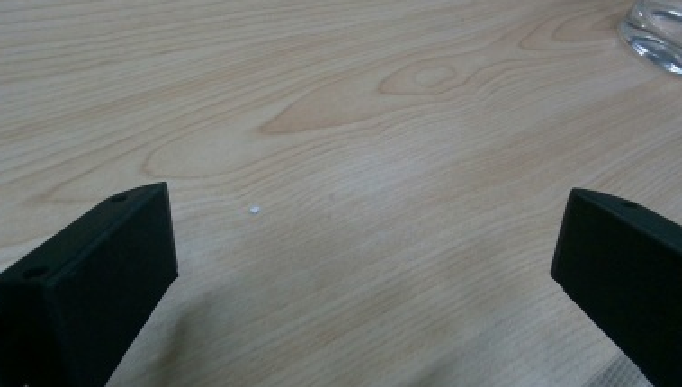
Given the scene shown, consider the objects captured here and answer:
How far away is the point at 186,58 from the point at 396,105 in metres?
0.091

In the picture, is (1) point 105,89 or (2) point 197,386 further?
(1) point 105,89

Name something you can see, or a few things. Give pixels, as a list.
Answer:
- glass [672,26]

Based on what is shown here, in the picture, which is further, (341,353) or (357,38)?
(357,38)

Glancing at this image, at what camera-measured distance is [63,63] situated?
0.486ft

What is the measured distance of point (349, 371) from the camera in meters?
0.103

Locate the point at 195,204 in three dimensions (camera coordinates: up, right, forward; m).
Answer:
(-0.003, -0.047, 0.123)

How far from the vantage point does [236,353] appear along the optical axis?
0.101 metres

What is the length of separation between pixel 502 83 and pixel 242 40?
4.90 inches

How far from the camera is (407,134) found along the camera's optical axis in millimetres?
158

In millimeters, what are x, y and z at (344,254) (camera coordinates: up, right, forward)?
(-19, 1, 122)

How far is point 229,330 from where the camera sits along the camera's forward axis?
104mm

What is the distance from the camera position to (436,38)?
20.2 centimetres

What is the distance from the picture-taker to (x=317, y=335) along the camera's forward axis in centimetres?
10.7

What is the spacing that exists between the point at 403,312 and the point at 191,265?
0.063m

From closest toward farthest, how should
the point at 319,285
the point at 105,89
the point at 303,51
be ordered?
the point at 319,285
the point at 105,89
the point at 303,51

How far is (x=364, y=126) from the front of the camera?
156 mm

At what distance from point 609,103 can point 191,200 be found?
198 millimetres
